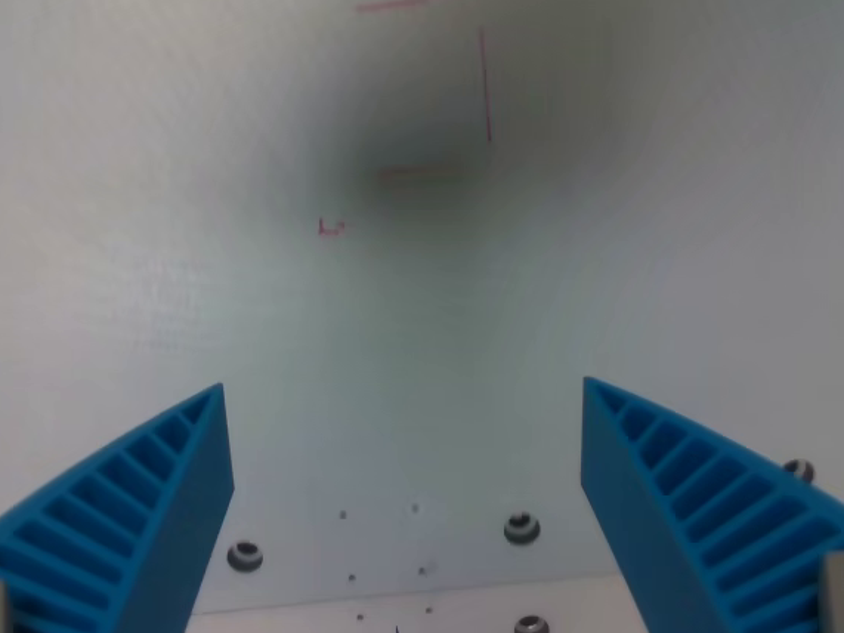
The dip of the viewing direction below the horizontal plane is 72°.
